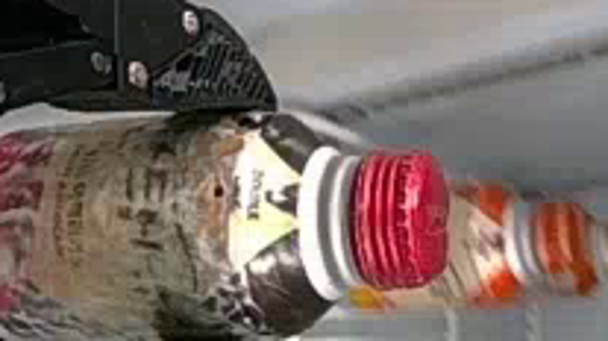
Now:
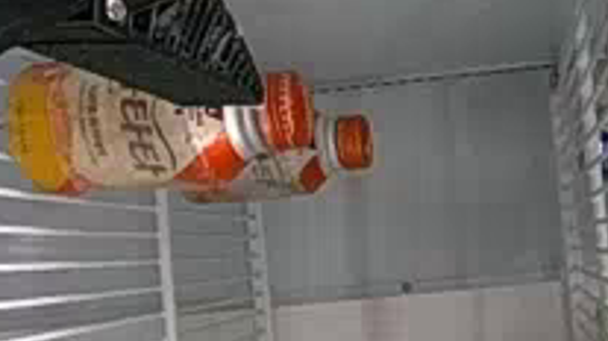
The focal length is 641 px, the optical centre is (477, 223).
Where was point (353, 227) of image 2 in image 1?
out of view
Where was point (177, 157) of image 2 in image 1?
[465, 283]
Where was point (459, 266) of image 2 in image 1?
out of view
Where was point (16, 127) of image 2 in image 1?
hidden
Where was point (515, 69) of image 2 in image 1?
out of view
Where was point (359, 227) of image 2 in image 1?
out of view
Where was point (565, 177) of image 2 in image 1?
out of view
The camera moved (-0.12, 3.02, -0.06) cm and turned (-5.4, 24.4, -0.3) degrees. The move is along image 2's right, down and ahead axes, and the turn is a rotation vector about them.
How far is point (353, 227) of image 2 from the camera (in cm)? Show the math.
Same point in image 1: out of view, so can't triangulate
Estimated depth ≈ 59.4 cm
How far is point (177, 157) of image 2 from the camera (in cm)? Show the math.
Same point in image 1: (465, 283)
Lens distortion: small
Without the rotation = (465, 283) rotated by (5.4, -24.4, 0.3) degrees = (172, 224)
Disparity in y = 224 − 157 = 67 px
Pixels from centre = 224 − 223 = 1 px
Depth = (focal length × move down − pixels from centre × move ahead) ÷ disparity = (641 × 3.02 − 1 × (-0.06)) ÷ 67 = (1935.82 − (-0.06)) ÷ 67 = 1935.88 ÷ 67 = 28.9 cm
